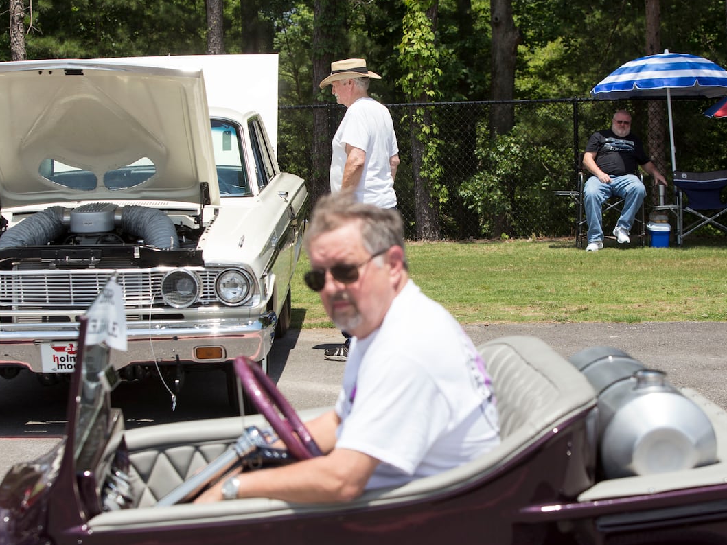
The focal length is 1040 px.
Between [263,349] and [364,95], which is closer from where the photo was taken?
[263,349]

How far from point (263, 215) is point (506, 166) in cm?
1147

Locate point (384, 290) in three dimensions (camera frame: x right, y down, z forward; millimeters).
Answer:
(53, 47, 2680)

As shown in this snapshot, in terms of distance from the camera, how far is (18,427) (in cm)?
619

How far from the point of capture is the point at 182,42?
28.1 m

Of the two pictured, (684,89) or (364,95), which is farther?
(684,89)

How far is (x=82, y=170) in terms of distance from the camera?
7.29 meters

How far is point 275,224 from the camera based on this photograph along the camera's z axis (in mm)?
6793

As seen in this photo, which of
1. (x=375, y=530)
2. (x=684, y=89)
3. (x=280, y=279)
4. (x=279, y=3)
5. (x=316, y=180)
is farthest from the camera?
(x=279, y=3)

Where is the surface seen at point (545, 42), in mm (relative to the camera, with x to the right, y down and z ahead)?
(5098, -6455, 28910)

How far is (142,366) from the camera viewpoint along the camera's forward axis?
5.83 metres

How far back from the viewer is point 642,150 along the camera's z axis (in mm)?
14294

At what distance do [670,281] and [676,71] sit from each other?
4348 millimetres

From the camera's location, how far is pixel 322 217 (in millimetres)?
2718

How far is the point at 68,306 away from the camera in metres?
5.83

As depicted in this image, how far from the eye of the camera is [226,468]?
270cm

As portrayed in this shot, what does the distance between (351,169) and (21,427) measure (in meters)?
2.63

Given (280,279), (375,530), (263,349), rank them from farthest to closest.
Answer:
(280,279), (263,349), (375,530)

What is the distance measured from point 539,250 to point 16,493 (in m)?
12.6

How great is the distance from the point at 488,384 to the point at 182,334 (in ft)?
10.5

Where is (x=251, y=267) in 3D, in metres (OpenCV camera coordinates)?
(-0.62, -0.03, 5.82)

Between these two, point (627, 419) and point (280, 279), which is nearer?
point (627, 419)

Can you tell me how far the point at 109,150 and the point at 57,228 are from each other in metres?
0.70
